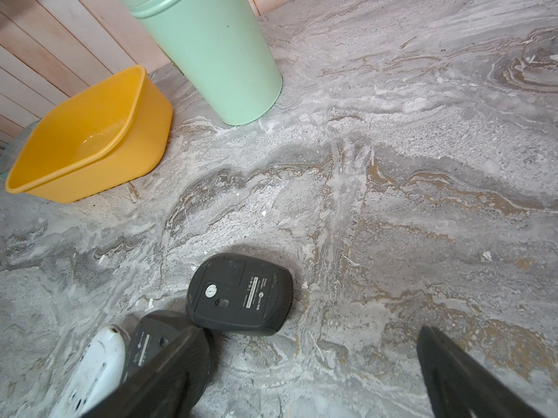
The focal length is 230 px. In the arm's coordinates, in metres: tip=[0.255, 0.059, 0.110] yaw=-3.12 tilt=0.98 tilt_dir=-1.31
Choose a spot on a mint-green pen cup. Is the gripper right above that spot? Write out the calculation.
Mint-green pen cup: at (206, 33)
Spot straight below the gripper: (359, 337)
Error right in the image: about -0.111 m
Error up in the image: about 0.250 m
Image right, in the arm's axes = (cos(yaw), sin(yaw)) = (cos(-3.12), sin(-3.12)) = (-1.000, -0.022)
Image up, in the arm's axes = (-sin(yaw), cos(yaw)) = (0.022, -1.000)
Move = error right * image right + error up * image up = -0.111 * (-1.000, -0.022) + 0.250 * (0.022, -1.000) = (0.117, -0.248) m
New position = tip + move = (0.255, 0.059) + (0.117, -0.248) = (0.372, -0.189) m
Length of the move = sqrt(0.117^2 + (-0.248)^2) = 0.274 m
Lined up (within 0.02 m)? 0.274 >= 0.02, so no
